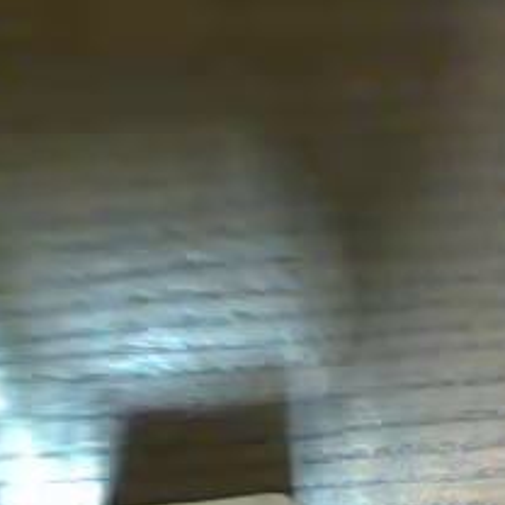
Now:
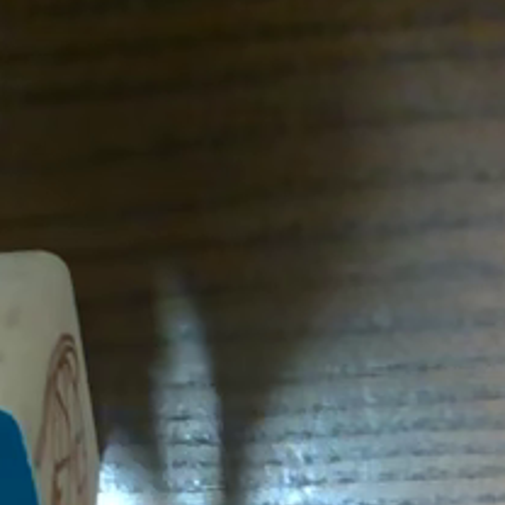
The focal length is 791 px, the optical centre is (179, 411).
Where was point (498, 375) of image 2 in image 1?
out of view
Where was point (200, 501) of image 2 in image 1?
out of view
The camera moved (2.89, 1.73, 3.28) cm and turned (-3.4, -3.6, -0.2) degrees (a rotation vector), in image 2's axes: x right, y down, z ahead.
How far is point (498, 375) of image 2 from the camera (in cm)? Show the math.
Match in image 1: out of view, so can't triangulate
Depth by eye ~ 8.9 cm
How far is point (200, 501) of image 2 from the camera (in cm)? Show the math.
Match in image 1: out of view, so can't triangulate
Depth by eye ~ 9.9 cm
